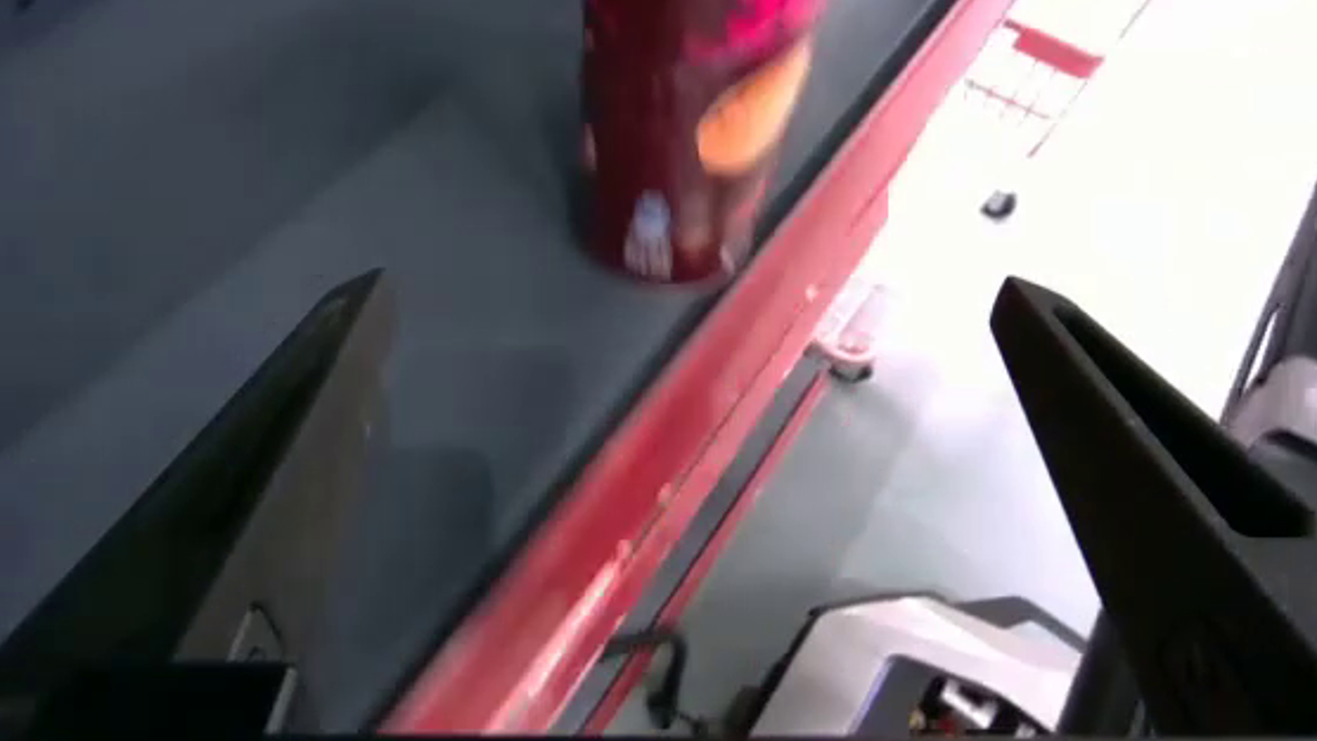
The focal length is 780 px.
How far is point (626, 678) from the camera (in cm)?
97.3
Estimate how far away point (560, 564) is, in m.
0.230
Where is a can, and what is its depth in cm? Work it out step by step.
Location: (690, 88)
Endpoints: (583, 83), (801, 90)
Size in the image = √((801 − 583)² + (90 − 83)²) = 218 px
True size ≈ 6.0 cm
Depth = focal length × true size ÷ size in the image = 780 × 6.0 ÷ 218 = 21.5 cm
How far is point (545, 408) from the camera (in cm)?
24.6
